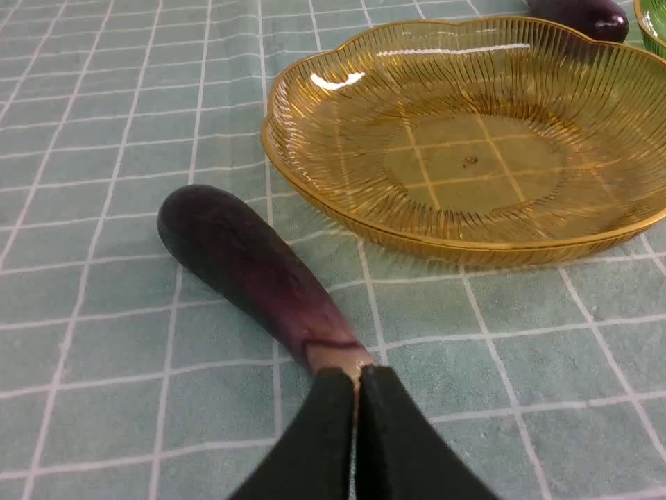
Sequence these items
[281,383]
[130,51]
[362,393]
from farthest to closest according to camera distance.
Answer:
1. [130,51]
2. [281,383]
3. [362,393]

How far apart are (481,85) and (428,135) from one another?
62mm

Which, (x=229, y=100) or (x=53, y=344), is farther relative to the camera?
(x=229, y=100)

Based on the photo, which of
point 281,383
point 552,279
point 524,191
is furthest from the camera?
point 524,191

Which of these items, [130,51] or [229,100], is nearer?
[229,100]

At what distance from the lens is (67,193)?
382mm

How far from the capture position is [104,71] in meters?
0.509

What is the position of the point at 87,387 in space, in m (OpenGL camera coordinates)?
(-0.105, -0.059, -0.270)

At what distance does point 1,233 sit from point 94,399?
0.473 ft

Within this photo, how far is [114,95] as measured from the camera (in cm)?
47.7

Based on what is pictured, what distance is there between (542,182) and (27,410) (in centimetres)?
28.7

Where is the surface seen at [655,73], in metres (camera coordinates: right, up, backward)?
(0.195, 0.106, -0.379)

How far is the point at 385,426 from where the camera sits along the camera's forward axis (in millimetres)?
91

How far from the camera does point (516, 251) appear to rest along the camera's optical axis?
276 millimetres

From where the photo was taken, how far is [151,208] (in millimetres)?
365

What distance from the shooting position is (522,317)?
0.933ft

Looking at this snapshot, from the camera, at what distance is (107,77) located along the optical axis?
1.641ft

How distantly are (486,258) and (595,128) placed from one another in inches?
6.41

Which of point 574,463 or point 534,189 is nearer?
point 574,463

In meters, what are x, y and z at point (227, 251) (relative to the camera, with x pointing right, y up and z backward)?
(-0.047, -0.001, -0.279)

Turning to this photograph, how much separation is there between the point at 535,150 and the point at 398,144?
0.277ft

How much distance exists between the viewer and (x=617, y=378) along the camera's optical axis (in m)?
0.257

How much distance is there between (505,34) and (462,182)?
13.4cm
